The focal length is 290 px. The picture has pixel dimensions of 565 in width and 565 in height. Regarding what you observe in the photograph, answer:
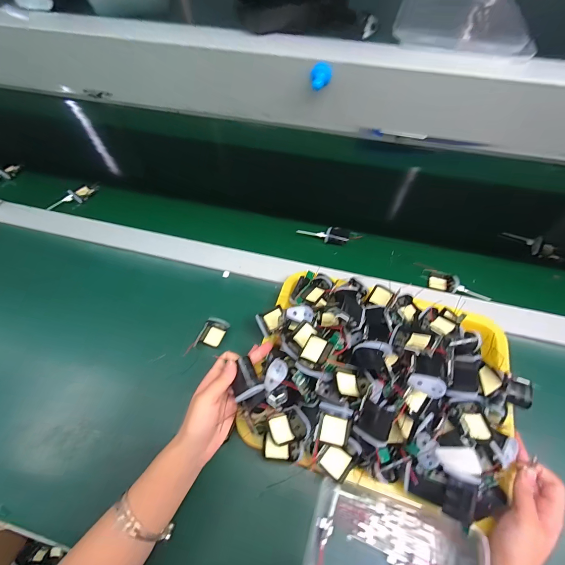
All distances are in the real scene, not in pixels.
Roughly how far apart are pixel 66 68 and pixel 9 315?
0.864 meters

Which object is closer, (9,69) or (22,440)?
(22,440)

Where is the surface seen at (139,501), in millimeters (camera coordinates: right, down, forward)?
(-142, 219, 293)

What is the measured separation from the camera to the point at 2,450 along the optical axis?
483 millimetres

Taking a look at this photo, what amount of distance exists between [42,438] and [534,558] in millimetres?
708

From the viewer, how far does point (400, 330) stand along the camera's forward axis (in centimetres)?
36.1

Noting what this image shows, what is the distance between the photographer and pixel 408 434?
1.070 feet

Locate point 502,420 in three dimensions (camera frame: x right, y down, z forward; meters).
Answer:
(0.269, 0.169, 0.358)

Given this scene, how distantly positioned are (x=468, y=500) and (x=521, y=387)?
0.553 feet

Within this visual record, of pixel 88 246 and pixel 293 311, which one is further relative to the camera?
pixel 88 246

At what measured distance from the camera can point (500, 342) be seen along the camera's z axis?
1.358ft

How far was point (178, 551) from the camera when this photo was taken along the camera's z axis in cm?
33.5

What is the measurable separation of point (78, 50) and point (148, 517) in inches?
47.55

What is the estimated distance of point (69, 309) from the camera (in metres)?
0.525

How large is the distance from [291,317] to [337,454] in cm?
16.3

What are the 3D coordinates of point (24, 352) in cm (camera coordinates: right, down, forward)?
(-43.9, 12.0, 50.0)

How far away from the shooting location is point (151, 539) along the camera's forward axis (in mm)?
293

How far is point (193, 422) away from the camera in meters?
0.309

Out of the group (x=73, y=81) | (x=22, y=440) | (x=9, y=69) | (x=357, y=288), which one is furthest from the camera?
(x=73, y=81)

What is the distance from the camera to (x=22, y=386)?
19.73 inches

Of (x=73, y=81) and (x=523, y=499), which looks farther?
(x=73, y=81)

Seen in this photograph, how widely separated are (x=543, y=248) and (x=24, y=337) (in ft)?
3.039

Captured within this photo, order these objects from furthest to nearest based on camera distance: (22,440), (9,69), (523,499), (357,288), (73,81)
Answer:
(73,81) → (9,69) → (22,440) → (357,288) → (523,499)
